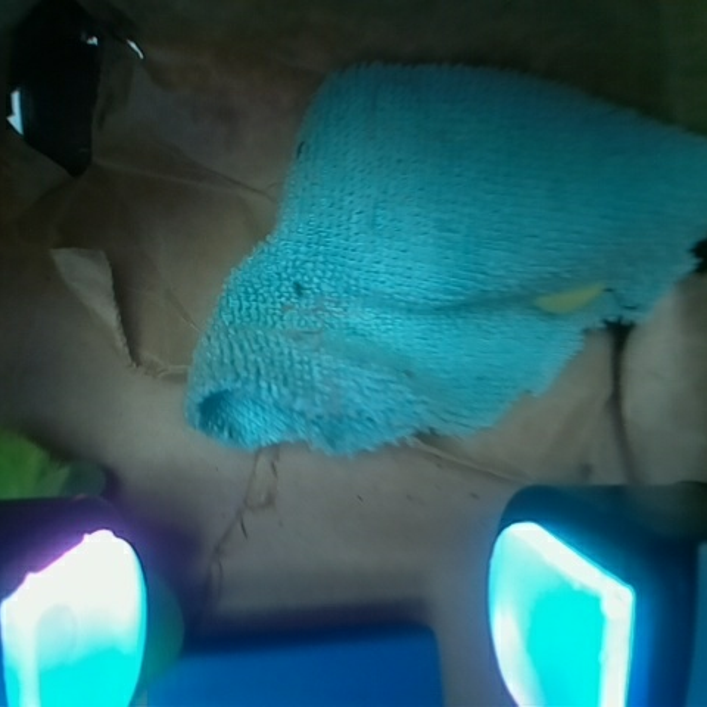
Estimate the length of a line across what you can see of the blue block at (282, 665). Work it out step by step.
True span ≈ 5.5 cm
Edges: (177, 665), (439, 665)
Span in the image = 439 − 177 = 262 px
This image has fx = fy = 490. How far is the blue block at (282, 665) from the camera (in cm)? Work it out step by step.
Depth = focal length × true span ÷ span in the image = 490 × 5.5 ÷ 262 = 10.3 cm
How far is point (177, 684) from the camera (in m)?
0.094
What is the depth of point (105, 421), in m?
0.122
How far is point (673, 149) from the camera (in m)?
0.085
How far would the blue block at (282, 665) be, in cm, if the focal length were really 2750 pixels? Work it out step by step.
Depth = focal length × true span ÷ span in the image = 2750 × 5.5 ÷ 262 = 57.7 cm
